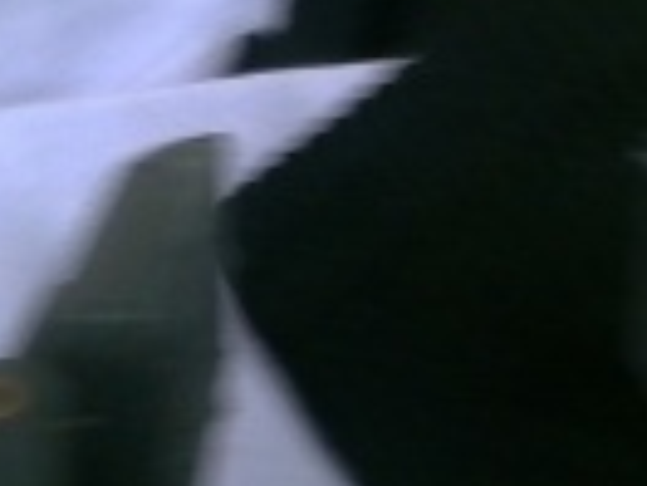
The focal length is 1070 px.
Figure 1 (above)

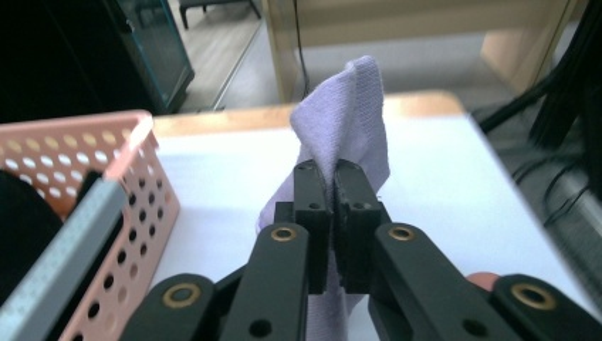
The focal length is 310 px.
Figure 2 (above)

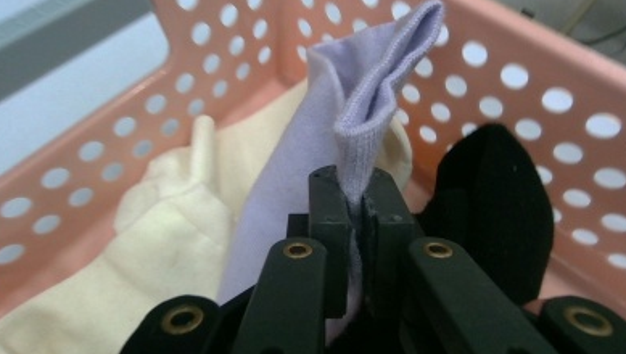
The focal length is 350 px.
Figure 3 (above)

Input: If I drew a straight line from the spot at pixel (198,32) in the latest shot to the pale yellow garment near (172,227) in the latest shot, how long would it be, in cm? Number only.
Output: 7.7
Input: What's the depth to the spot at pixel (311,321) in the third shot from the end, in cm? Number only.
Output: 13.4
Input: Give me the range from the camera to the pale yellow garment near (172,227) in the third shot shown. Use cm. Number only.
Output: 11.6
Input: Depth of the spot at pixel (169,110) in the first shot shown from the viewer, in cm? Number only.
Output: 13.7
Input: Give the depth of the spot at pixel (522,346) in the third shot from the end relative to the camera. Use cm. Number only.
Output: 12.7
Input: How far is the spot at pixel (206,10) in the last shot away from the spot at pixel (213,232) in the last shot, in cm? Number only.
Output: 8.6
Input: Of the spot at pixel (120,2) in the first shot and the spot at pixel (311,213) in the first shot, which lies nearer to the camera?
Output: spot at pixel (311,213) in the first shot
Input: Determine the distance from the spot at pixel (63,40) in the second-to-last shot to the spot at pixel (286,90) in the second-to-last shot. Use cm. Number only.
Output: 89.8
